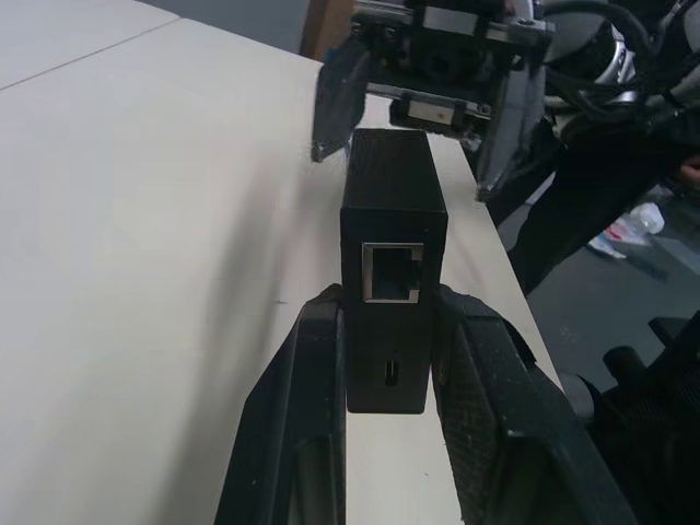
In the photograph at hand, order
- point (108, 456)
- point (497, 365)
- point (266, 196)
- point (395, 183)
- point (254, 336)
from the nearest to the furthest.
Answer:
point (497, 365), point (395, 183), point (108, 456), point (254, 336), point (266, 196)

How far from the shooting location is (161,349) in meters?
0.175

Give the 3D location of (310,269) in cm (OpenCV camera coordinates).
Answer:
(-2.2, 0.3, 24.2)

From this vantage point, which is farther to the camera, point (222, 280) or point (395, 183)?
point (222, 280)

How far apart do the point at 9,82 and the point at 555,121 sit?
1.273 ft

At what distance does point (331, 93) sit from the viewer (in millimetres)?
123

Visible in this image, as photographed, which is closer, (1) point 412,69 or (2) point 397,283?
(2) point 397,283

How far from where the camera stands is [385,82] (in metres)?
0.161

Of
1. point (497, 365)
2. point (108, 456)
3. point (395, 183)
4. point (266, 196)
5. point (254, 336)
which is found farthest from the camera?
point (266, 196)

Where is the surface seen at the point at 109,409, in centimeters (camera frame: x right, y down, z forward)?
(-8.4, 5.1, 15.0)

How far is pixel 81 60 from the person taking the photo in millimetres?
354

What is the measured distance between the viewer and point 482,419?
0.063 meters

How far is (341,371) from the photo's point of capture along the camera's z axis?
2.85 inches

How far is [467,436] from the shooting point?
0.069 m

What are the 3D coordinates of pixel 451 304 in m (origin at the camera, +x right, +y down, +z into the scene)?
(0.019, 0.008, 0.082)

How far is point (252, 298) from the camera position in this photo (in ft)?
0.697

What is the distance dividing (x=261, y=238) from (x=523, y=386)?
206 mm

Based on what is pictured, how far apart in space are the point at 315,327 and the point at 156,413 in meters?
0.108

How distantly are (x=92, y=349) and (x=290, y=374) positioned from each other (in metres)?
0.134

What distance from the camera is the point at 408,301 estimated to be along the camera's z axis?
8.6 centimetres

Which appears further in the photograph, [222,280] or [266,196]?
[266,196]

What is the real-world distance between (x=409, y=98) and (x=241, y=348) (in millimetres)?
125

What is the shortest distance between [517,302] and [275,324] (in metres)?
0.174
